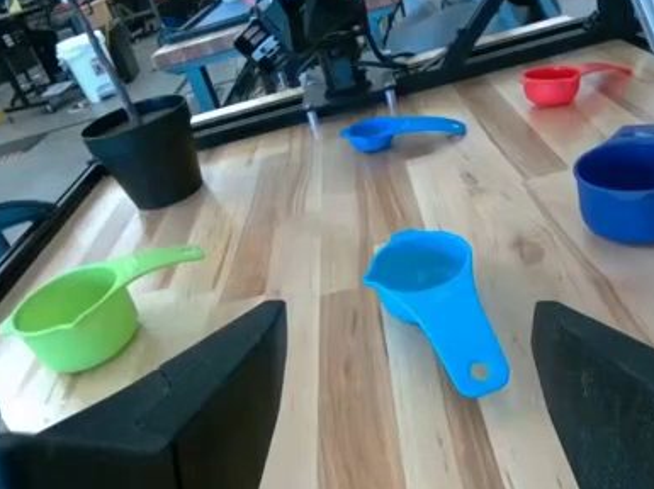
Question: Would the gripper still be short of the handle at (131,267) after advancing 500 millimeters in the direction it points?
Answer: No.

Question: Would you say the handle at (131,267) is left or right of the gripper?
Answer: Left.

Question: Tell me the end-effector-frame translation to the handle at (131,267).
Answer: Left 186 millimeters; down 109 millimeters; forward 278 millimeters.

